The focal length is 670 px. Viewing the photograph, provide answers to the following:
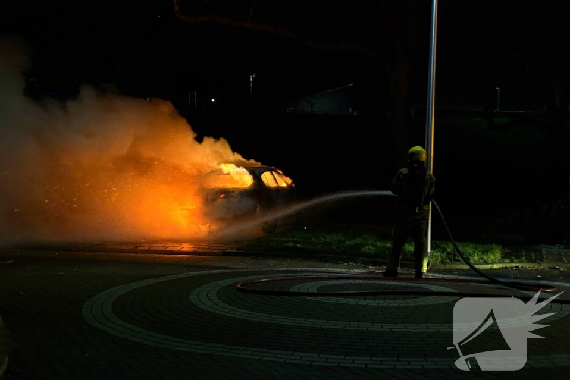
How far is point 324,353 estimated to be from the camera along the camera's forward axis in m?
6.43

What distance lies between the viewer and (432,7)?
12.5 m

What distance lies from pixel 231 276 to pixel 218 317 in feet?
10.3

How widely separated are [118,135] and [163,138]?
1.20 m

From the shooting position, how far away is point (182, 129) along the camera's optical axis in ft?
58.2

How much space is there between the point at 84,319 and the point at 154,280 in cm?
256

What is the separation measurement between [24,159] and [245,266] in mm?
6791

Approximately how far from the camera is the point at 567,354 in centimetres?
652

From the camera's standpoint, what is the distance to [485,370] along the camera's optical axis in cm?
594

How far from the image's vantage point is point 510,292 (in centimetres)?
968

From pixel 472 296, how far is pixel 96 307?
498 centimetres

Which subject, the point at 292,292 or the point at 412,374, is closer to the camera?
the point at 412,374

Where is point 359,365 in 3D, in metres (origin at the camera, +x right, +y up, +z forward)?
(0.67, -1.59, 6.07)

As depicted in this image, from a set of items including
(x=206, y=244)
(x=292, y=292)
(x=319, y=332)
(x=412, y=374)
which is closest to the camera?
(x=412, y=374)

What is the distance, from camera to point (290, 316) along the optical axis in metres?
7.97

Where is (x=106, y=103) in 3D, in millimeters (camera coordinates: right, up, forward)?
(-4549, 2195, 17068)

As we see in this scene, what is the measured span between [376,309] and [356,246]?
18.7ft

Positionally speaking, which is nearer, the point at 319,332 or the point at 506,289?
the point at 319,332

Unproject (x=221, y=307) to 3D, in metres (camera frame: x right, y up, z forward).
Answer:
(-0.80, -1.48, 8.40)

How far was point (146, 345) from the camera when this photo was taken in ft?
21.9

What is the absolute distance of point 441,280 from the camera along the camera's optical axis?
10098 mm

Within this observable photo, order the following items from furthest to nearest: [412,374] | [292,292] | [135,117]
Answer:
[135,117] > [292,292] > [412,374]

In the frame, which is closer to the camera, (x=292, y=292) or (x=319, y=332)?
(x=319, y=332)
